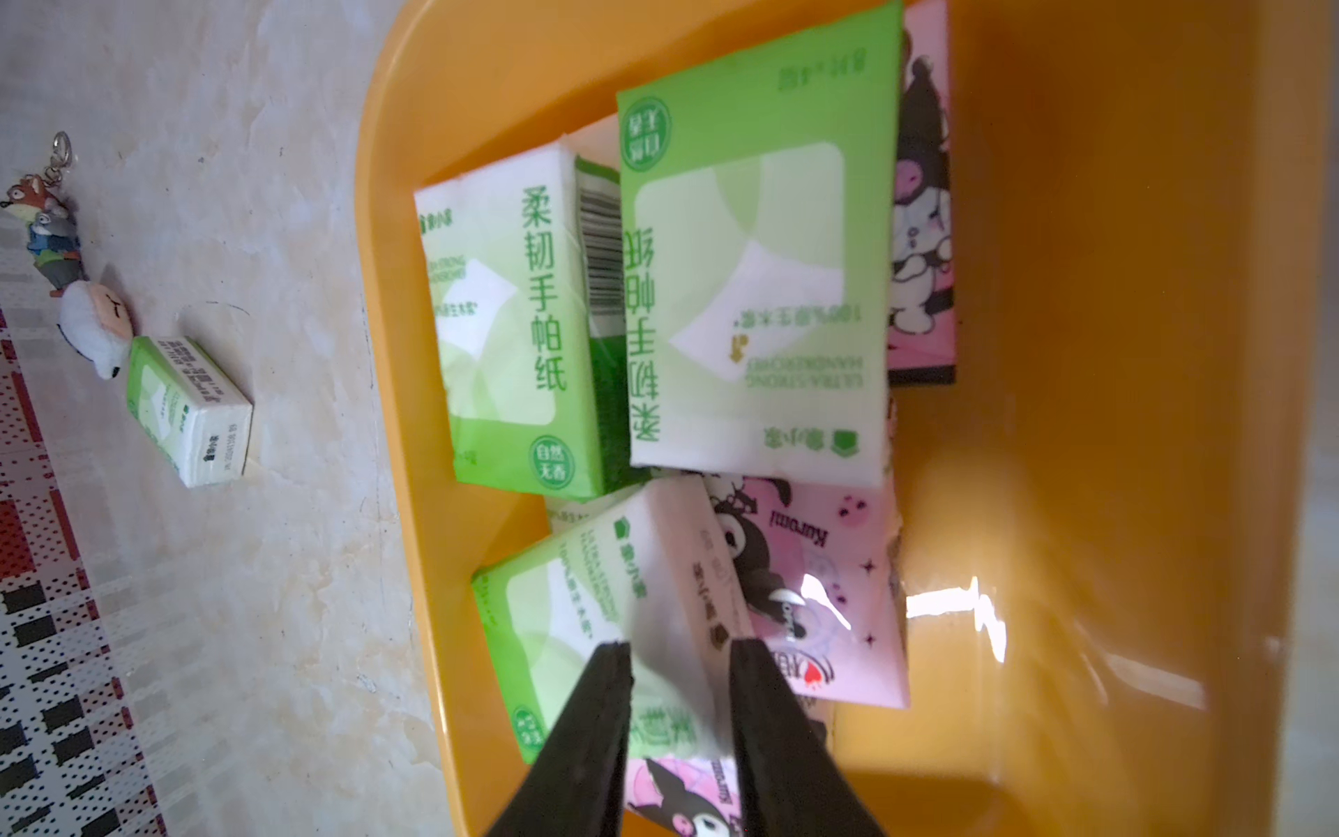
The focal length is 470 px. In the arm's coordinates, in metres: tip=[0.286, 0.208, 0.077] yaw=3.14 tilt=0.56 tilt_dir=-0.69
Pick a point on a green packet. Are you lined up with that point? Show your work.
Green packet: pixel (572, 616)
Spot straight below the gripper: (686, 660)
Gap right in the image ≈ -0.031 m
Gap up in the image ≈ 0.002 m
Image right, in the arm's axes = (cos(yaw), sin(yaw)) = (cos(3.14), sin(3.14)) = (-1.000, 0.002)
Image up, in the arm's axes = (-sin(yaw), cos(yaw)) = (-0.002, -1.000)
Move = gap right × image right + gap up × image up = -0.031 × (-1.000, 0.002) + 0.002 × (-0.002, -1.000) = (0.031, -0.002) m
Target = tip + move = (0.286, 0.208) + (0.031, -0.002) = (0.317, 0.206) m
Length of the move = √(0.031² + (-0.002)²) = 0.031 m
Lined up (within 0.02 m)? 0.031 ≥ 0.02, so no
